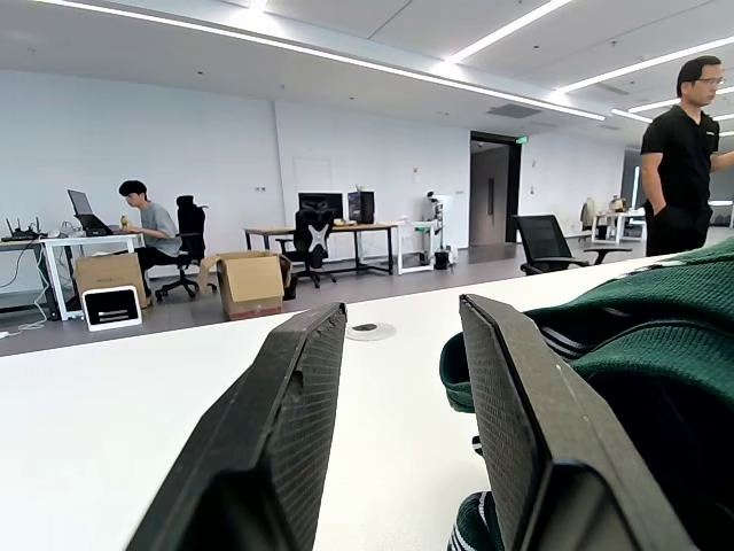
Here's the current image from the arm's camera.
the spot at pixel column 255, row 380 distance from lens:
2.5 inches.
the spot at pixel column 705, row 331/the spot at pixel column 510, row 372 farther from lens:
The spot at pixel column 705, row 331.
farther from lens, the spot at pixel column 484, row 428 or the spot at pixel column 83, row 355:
The spot at pixel column 83, row 355.
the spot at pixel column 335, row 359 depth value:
3.5 inches.
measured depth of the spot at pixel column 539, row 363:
2.5 inches.
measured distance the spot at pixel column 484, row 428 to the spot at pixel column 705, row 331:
2.7 inches.
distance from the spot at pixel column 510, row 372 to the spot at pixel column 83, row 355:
22.7 inches.
